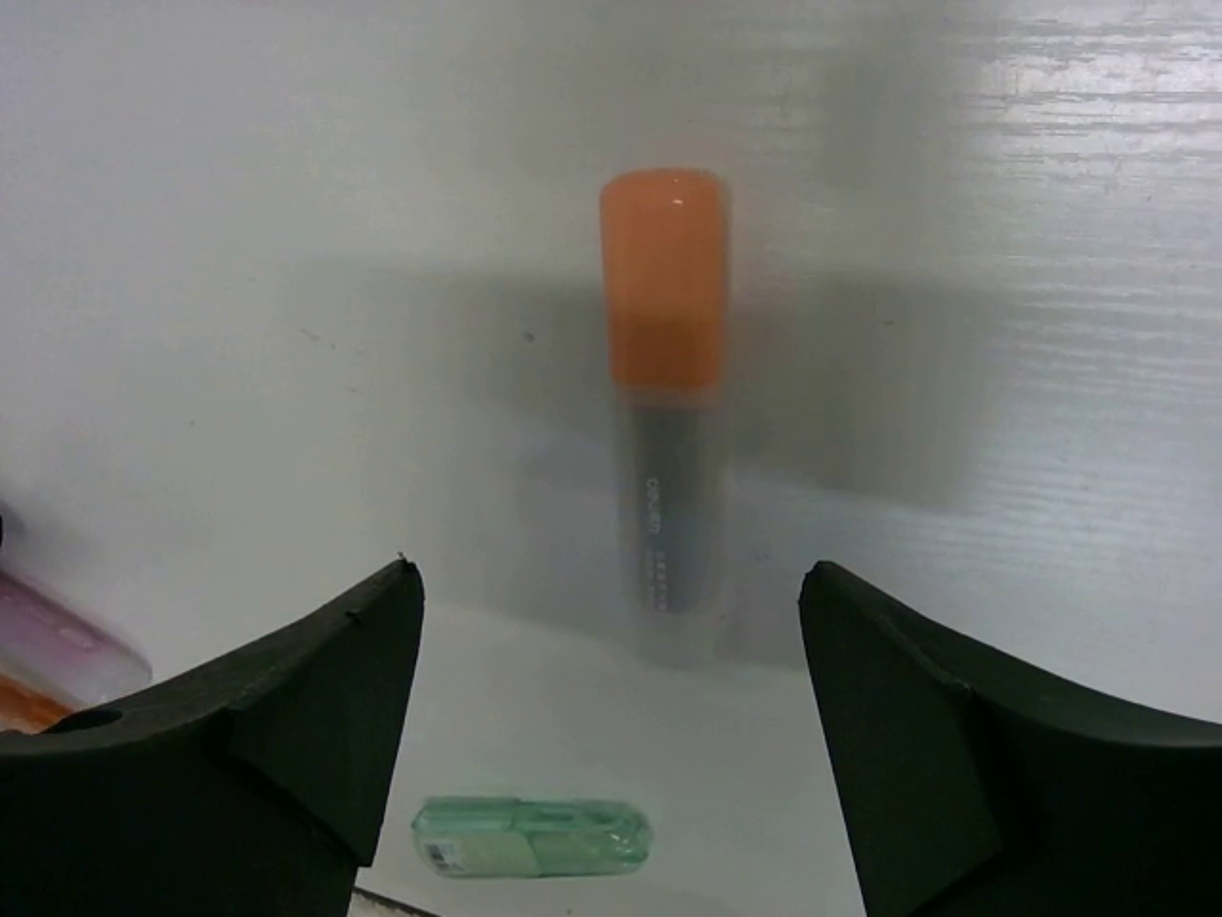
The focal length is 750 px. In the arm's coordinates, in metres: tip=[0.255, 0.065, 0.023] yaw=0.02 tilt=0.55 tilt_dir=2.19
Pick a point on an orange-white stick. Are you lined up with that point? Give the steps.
Orange-white stick: at (665, 409)
Spot straight below the gripper: (656, 508)
Gap right in the image ≈ 0.004 m
Gap up in the image ≈ 0.026 m
Image right, in the arm's axes = (cos(yaw), sin(yaw)) = (cos(0.02), sin(0.02)) = (1.000, 0.020)
Image up, in the arm's axes = (-sin(yaw), cos(yaw)) = (-0.020, 1.000)
Move = gap right · image right + gap up · image up = 0.004 · (1.000, 0.020) + 0.026 · (-0.020, 1.000) = (0.003, 0.026) m
Target = tip + move = (0.255, 0.065) + (0.003, 0.026) = (0.258, 0.091) m
Length of the move = √(0.003² + 0.026²) = 0.026 m
Lined up (within 0.02 m)? 0.026 ≥ 0.02, so no
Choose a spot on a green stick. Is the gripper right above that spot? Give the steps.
Green stick: at (533, 839)
Spot straight below the gripper: (656, 508)
Gap right in the image ≈ -0.038 m
Gap up in the image ≈ -0.122 m
Image right, in the arm's axes = (cos(yaw), sin(yaw)) = (cos(0.02), sin(0.02)) = (1.000, 0.020)
Image up, in the arm's axes = (-sin(yaw), cos(yaw)) = (-0.020, 1.000)
Move = gap right · image right + gap up · image up = -0.038 · (1.000, 0.020) + (-0.122) · (-0.020, 1.000) = (-0.036, -0.123) m
Target = tip + move = (0.255, 0.065) + (-0.036, -0.123) = (0.219, -0.058) m
Length of the move = √((-0.036)² + (-0.123)²) = 0.128 m
Lined up (within 0.02 m)? 0.128 ≥ 0.02, so no
